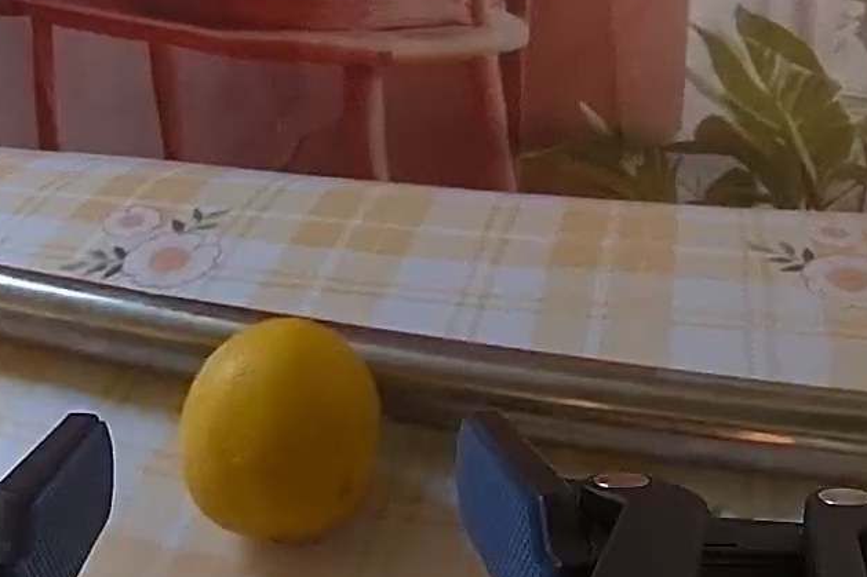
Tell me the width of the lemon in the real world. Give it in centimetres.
Approx. 5.3 cm.
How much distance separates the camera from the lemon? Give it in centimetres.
Approx. 25.9 cm.
